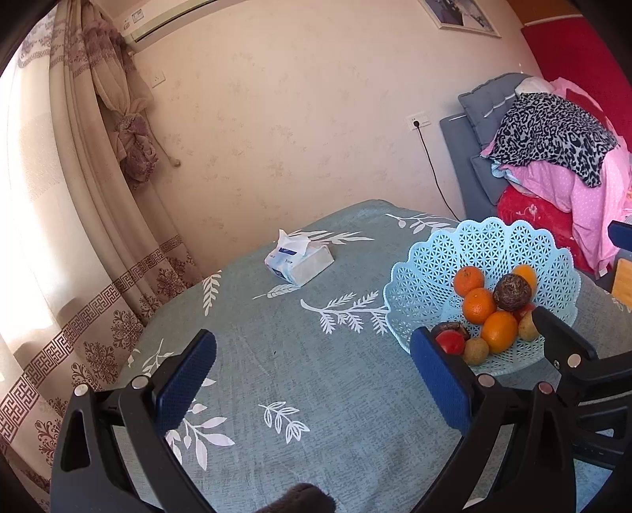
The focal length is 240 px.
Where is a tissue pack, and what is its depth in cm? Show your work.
Pixel: (297, 259)
Edge pixels: (288, 281), (309, 240)
Size in pixels = √((309 − 288)² + (281 − 240)²) = 46 px
Real size ≈ 8.5 cm
Distance from the camera = focal length × real size / size in pixels = 240 × 8.5 / 46 = 44.3 cm
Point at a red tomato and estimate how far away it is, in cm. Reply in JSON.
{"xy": [450, 341], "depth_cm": 16.9}
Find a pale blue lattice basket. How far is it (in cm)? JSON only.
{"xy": [420, 296], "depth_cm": 26.7}
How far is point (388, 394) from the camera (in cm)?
19.9
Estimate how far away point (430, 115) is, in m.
1.224
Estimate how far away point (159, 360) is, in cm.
40.0
